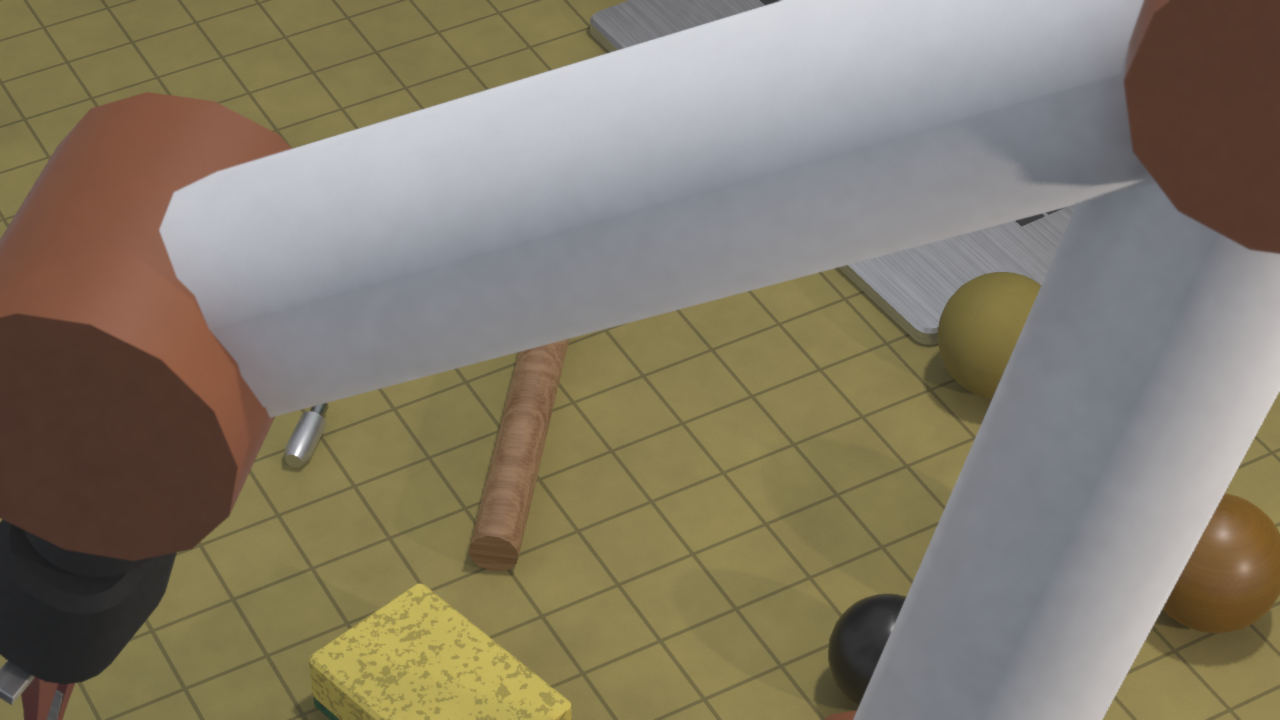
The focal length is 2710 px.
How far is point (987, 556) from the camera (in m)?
0.881
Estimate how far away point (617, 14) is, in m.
1.670
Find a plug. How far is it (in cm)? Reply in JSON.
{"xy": [306, 436], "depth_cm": 139.2}
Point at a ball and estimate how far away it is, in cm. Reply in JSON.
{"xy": [1229, 571], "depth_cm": 126.0}
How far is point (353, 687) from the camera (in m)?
1.239
